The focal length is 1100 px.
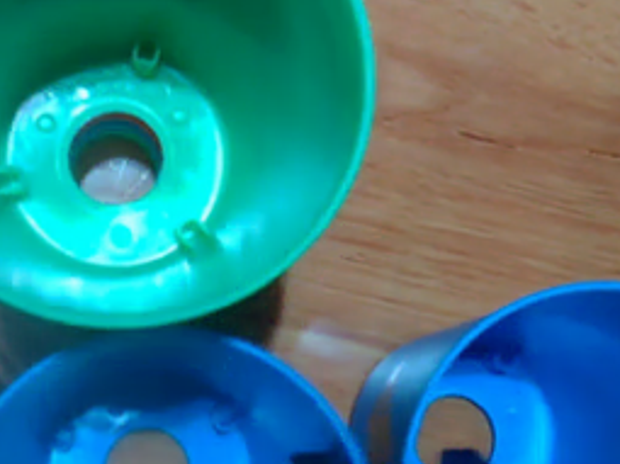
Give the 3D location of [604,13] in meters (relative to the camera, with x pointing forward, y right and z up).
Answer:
(0.313, 0.081, 0.060)

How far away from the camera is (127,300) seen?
0.715 ft

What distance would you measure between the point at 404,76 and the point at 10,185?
0.114 metres

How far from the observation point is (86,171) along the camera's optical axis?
0.267 metres

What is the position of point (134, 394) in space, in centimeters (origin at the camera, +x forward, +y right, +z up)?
(26.7, -4.3, -4.0)

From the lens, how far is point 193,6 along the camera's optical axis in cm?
22.4

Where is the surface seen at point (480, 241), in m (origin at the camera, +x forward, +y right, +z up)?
(0.302, 0.045, -0.003)

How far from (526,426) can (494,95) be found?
3.49 inches

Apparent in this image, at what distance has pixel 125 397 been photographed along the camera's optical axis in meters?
0.268

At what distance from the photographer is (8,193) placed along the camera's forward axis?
241mm

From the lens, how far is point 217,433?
0.274 meters

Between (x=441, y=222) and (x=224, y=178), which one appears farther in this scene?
(x=441, y=222)

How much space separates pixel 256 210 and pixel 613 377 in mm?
88

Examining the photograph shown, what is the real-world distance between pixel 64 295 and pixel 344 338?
0.332 ft

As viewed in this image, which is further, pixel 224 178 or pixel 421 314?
pixel 421 314

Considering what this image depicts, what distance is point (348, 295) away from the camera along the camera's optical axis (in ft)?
0.966

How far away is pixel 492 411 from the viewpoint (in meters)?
0.293

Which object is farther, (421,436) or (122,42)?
(421,436)

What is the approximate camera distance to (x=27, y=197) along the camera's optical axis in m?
0.247

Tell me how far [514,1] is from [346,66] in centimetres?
14.5
